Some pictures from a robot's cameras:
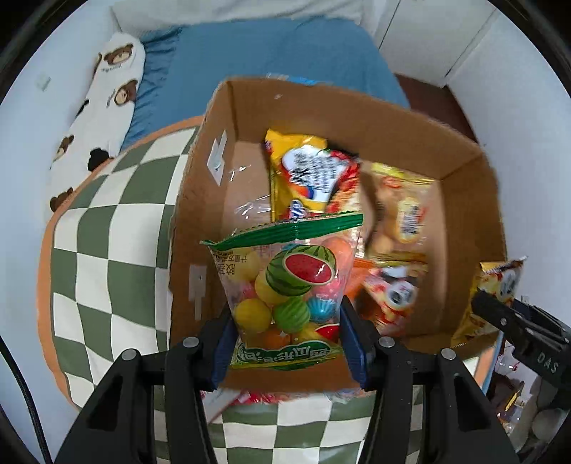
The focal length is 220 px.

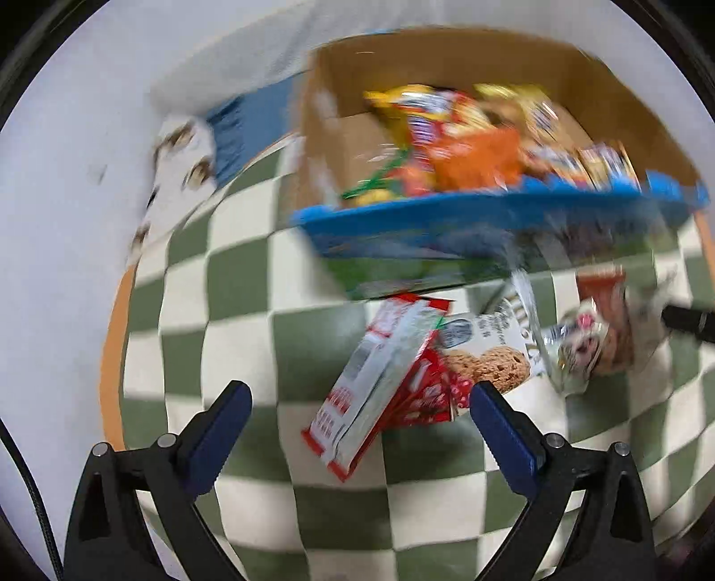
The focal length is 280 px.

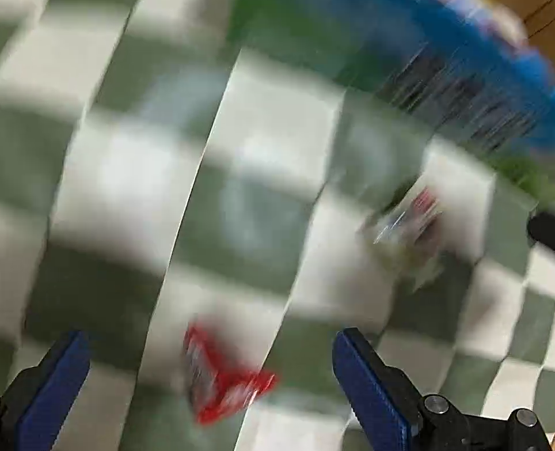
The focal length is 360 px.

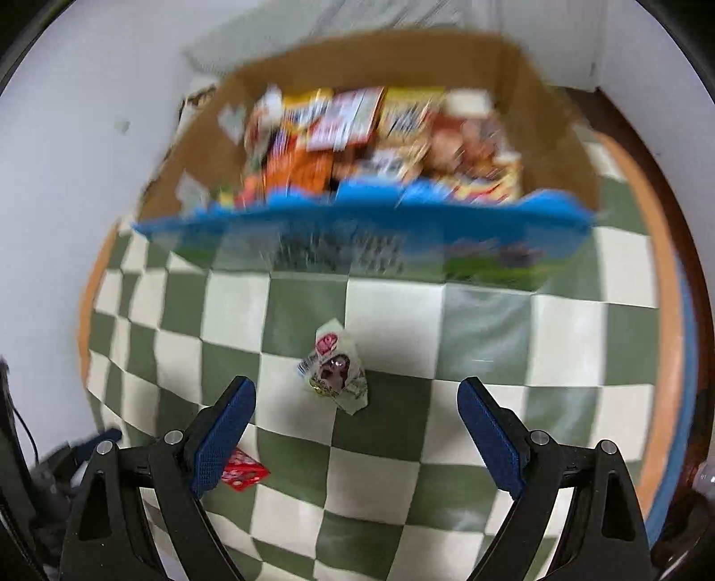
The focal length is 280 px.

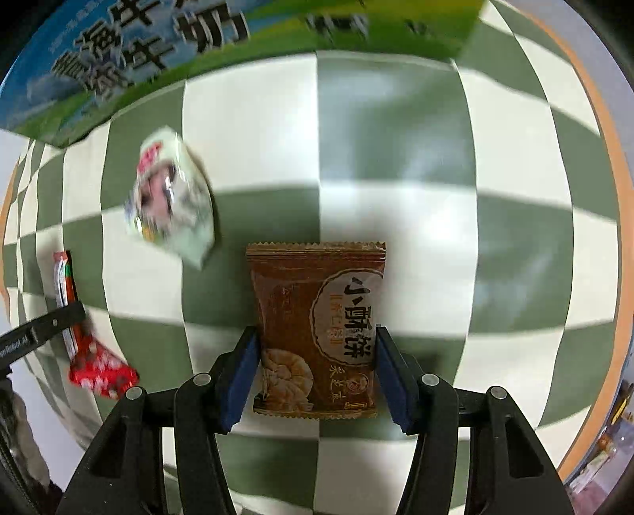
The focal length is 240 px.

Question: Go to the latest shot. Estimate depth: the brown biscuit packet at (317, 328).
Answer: 10.5 cm

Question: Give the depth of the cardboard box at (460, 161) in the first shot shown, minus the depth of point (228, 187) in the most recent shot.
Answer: 10.0 cm

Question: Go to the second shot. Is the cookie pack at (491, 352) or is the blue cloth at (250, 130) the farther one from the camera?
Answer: the blue cloth

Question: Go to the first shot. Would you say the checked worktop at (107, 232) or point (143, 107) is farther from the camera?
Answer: point (143, 107)

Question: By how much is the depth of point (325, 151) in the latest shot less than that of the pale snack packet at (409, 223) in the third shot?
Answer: 13.8 cm

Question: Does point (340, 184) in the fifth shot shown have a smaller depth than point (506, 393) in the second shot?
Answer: yes

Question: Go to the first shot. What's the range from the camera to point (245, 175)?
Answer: 24.8 cm

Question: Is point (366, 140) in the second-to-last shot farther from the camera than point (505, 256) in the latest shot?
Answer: yes

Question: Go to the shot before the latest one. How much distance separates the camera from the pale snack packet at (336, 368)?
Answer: 22.7 cm

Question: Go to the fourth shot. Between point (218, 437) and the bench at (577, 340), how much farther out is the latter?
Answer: 9.9 cm

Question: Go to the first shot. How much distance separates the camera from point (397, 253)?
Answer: 22.5 cm

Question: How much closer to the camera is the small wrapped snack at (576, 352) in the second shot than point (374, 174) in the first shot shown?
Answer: 7.7 cm

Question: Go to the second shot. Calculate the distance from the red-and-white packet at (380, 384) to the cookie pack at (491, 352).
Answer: 7.8 cm

